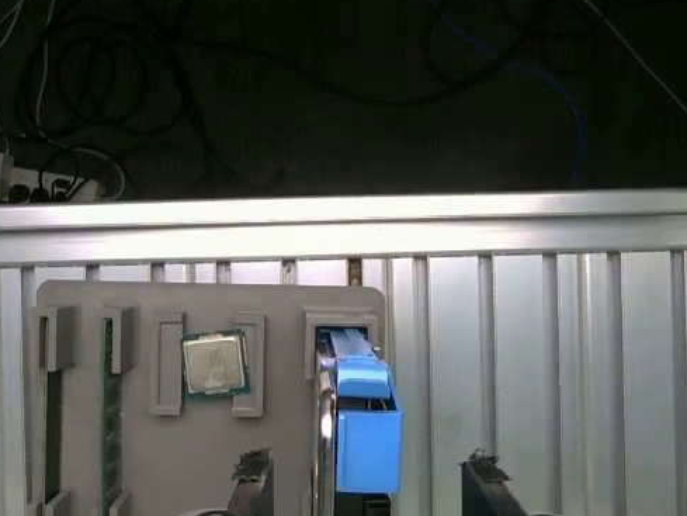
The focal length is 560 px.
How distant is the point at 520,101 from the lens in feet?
3.785

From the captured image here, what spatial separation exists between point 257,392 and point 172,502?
0.086 meters

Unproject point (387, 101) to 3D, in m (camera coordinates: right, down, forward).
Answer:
(0.088, -0.318, 1.137)

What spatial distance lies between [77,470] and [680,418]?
363mm

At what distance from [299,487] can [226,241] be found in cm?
15.2

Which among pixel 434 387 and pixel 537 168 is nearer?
pixel 434 387

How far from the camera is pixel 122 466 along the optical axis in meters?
0.320

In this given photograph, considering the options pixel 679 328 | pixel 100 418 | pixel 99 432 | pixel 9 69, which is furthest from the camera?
pixel 9 69

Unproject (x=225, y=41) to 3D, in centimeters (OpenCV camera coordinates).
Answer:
(-24.1, -44.1, 111.8)

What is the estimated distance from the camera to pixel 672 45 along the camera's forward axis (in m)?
1.173

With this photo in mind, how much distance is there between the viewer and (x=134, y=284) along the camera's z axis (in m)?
0.321

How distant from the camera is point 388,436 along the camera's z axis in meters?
0.178

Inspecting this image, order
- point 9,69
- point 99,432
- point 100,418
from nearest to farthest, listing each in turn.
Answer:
1. point 100,418
2. point 99,432
3. point 9,69

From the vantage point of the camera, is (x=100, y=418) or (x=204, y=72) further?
(x=204, y=72)

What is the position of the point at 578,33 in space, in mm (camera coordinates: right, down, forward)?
(483, -464, 1160)

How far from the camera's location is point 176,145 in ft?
3.666

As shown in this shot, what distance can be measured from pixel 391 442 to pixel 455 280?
17.5cm

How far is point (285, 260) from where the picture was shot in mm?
333

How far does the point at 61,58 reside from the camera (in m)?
1.109

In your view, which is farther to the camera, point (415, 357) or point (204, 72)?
point (204, 72)

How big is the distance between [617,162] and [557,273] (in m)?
0.955

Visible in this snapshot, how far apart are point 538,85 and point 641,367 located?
94.0 centimetres

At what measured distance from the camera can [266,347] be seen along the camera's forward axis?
32.4 centimetres
